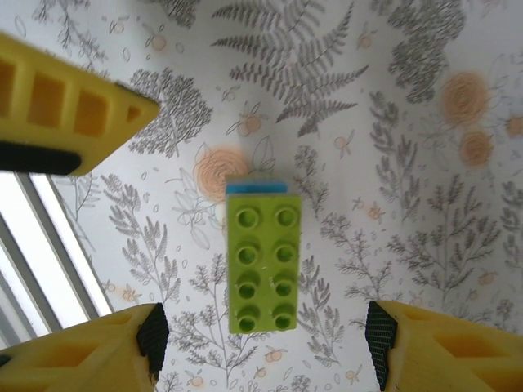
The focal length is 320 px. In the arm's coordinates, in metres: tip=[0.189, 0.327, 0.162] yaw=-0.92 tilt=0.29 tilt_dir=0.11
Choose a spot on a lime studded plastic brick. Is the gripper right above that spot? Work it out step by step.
Lime studded plastic brick: pixel (262, 220)
Where the gripper would land: (251, 262)
Gap right in the image ≈ 0.005 m
Gap up in the image ≈ 0.016 m
Image right, in the arm's axes = (cos(yaw), sin(yaw)) = (cos(-0.92), sin(-0.92)) = (0.606, -0.796)
Image up, in the arm's axes = (-sin(yaw), cos(yaw)) = (0.796, 0.606)
Move = gap right × image right + gap up × image up = 0.005 × (0.606, -0.796) + 0.016 × (0.796, 0.606) = (0.016, 0.006) m
New position = tip + move = (0.189, 0.327) + (0.016, 0.006) = (0.205, 0.333) m
Length of the move = √(0.016² + 0.006²) = 0.017 m
Lined up (within 0.02 m)? 0.017 < 0.02, so yes
